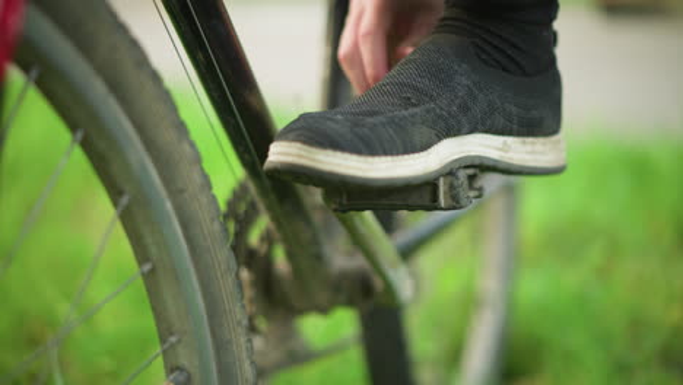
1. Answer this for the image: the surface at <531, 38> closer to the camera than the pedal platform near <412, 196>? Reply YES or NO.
NO
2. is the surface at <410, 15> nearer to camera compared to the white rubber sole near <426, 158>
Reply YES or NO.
NO
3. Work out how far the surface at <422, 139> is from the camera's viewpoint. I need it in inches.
The camera is 36.5 inches from the surface at <422, 139>.
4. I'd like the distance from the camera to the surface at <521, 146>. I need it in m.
1.078 metres, roughly.
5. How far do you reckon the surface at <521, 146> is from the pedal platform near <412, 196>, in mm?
Just about 179 millimetres.
